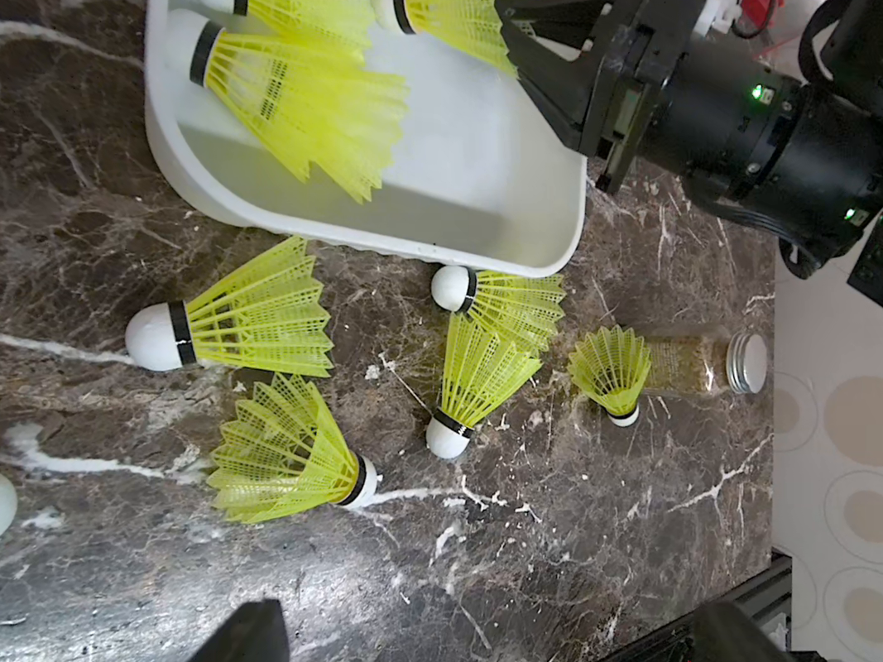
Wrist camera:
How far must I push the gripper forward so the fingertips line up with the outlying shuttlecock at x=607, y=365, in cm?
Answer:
30.9 cm from the fingertips.
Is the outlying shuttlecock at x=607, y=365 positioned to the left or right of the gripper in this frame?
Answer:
I'd say right.
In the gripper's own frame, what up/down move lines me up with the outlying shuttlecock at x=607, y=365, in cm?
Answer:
Move 14.5 cm down.
